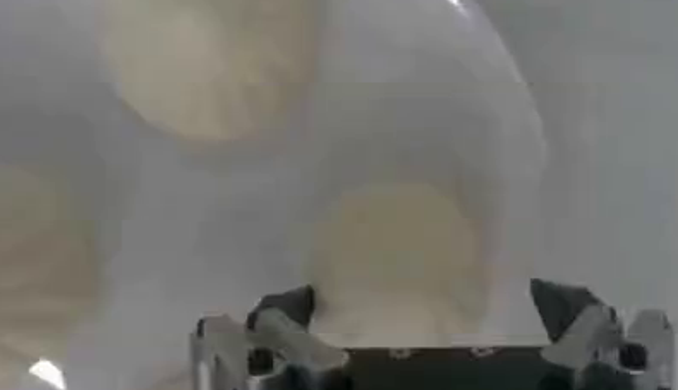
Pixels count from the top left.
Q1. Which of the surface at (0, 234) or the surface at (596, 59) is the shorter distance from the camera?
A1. the surface at (0, 234)

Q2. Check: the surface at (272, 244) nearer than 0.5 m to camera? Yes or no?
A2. yes

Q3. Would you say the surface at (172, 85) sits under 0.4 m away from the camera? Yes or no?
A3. yes

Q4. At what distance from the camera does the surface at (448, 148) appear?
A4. I'd estimate 0.241 m.

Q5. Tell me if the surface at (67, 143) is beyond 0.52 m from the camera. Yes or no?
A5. no

